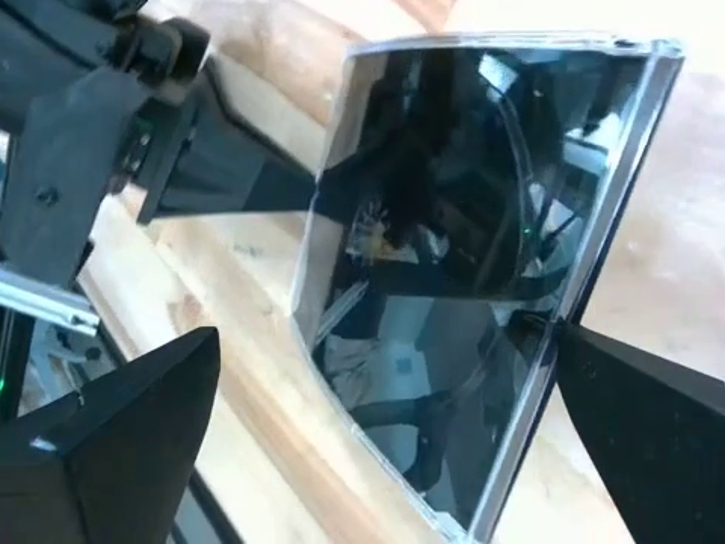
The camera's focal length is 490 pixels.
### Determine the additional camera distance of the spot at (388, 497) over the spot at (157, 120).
5.4 centimeters.

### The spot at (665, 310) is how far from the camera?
14.5 centimeters.

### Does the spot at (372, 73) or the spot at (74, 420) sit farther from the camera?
The spot at (372, 73).

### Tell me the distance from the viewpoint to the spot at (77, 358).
41.0 centimeters.

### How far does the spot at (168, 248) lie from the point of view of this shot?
31.0 centimeters.

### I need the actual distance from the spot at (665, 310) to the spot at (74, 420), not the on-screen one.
15.0 centimeters.

